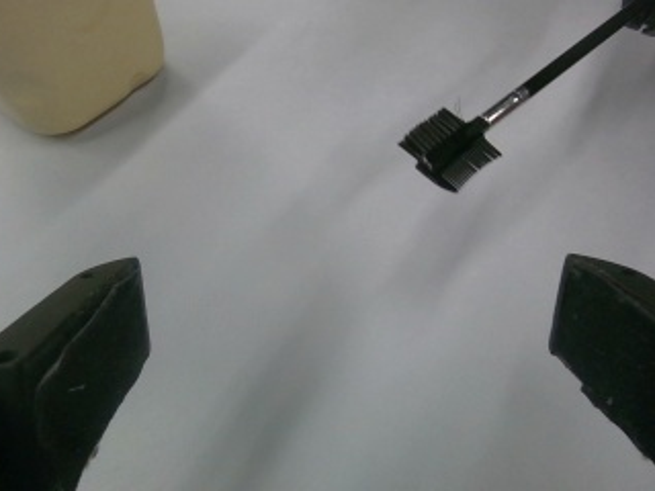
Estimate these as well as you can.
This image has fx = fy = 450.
[request] Camera distance of the surface at [189, 183]?
[reply] About 7.9 inches from the camera.
[request] Camera distance of the surface at [76, 324]?
[reply] About 2.7 inches from the camera.
[request] Camera distance of the surface at [129, 453]?
[reply] About 5.8 inches from the camera.
[request] Camera distance of the surface at [312, 264]?
[reply] About 7.3 inches from the camera.
[request] Camera distance of the surface at [168, 295]?
[reply] About 6.9 inches from the camera.
[request] Camera distance of the surface at [93, 127]?
[reply] About 8.3 inches from the camera.
